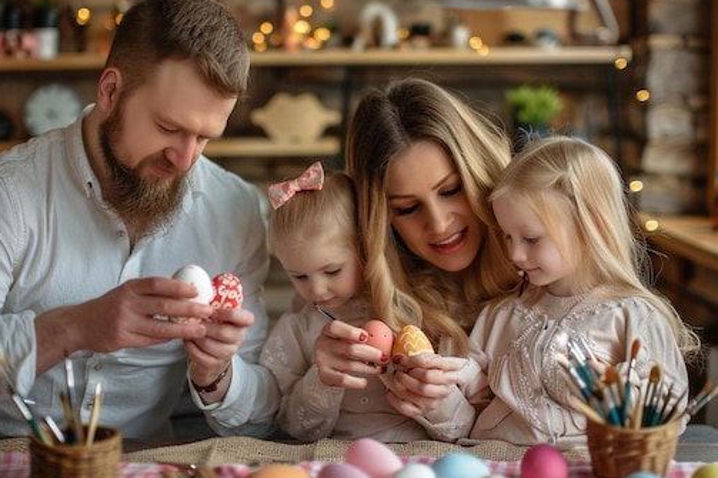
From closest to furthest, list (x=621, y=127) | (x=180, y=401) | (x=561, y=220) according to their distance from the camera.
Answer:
(x=561, y=220)
(x=180, y=401)
(x=621, y=127)

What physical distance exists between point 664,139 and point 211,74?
101 inches

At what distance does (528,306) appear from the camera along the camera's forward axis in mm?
1999

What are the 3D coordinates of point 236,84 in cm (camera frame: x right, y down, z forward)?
(-24, -30, 202)

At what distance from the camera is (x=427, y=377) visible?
1812 mm

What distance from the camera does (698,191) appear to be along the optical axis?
4046mm

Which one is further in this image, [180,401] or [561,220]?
[180,401]

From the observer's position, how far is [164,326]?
1.68 meters

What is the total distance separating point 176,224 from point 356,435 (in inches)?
23.4

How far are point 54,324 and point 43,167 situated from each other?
19.9 inches

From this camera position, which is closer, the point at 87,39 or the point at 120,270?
the point at 120,270

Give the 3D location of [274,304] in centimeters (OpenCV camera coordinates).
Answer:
(-39, 30, 472)

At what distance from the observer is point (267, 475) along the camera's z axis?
1345mm

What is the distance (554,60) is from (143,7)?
2.80 metres

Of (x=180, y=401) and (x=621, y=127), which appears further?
(x=621, y=127)

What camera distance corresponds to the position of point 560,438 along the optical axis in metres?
1.83

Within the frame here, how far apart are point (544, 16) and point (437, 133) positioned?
112 inches

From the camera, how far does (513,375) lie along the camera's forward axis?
1906 mm

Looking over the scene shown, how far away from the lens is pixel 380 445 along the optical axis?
4.81 feet

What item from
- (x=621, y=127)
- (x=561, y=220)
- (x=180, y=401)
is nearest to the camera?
(x=561, y=220)

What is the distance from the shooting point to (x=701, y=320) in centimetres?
351

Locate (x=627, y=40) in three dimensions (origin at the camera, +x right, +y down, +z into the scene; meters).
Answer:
(1.19, -0.88, 4.60)

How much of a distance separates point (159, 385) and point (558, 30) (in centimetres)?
309
